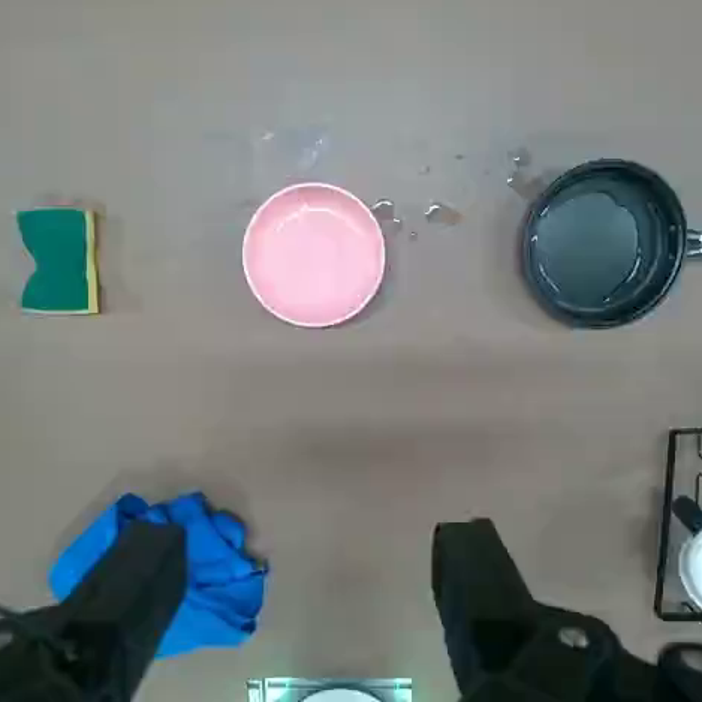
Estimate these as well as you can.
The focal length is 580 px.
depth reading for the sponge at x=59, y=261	23.1 inches
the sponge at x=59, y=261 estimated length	4.2 inches
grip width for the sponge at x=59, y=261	2.5 inches
